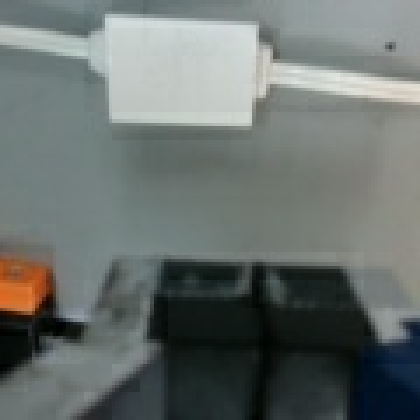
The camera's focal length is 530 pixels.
### Estimate the white connector block's real width, not how big it looks in the image. Report lengths in centimeters.
2.9 cm.

### what length is the white connector block
Report lengths in centimeters.
4.5 cm.

